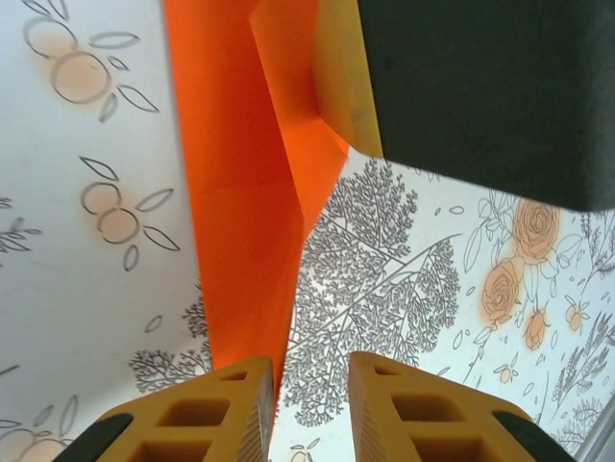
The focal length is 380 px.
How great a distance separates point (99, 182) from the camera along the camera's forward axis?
9.5 centimetres

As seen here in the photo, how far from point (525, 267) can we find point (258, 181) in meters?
0.145

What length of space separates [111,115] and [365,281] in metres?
0.096

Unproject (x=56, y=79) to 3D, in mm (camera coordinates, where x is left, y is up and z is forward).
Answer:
(59, 36, 89)

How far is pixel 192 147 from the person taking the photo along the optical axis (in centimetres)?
10.4

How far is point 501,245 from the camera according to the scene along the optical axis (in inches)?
6.84

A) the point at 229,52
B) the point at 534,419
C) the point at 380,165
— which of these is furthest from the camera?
the point at 534,419

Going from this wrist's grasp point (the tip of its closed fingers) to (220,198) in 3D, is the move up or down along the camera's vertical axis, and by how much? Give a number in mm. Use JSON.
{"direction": "up", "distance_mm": 44}

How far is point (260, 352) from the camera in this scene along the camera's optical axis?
0.393 feet

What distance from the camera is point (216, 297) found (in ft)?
0.365

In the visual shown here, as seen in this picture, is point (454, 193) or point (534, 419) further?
point (534, 419)

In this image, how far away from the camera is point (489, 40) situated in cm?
4.9

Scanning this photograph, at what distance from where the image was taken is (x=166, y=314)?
106 mm

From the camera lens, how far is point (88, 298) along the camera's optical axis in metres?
0.096

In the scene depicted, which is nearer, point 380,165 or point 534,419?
point 380,165

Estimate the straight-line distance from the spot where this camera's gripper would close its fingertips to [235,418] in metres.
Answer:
0.033

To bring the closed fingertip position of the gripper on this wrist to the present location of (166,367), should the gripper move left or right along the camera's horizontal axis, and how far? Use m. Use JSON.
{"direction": "left", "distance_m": 0.041}

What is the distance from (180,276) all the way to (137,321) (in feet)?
0.053

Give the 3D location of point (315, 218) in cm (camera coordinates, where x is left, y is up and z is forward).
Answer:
(-0.4, 0.4, 12.6)

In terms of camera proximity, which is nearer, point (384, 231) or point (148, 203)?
point (148, 203)

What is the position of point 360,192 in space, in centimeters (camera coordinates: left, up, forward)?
(-2.0, 1.3, 13.4)

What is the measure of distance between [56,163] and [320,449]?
124mm

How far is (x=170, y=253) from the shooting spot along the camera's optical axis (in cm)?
10.5

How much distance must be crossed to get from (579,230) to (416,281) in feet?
0.400

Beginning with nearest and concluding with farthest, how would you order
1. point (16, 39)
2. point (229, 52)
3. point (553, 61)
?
point (553, 61) < point (16, 39) < point (229, 52)

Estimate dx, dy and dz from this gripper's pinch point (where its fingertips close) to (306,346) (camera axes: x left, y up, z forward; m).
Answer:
(0.001, -0.004, 0.035)
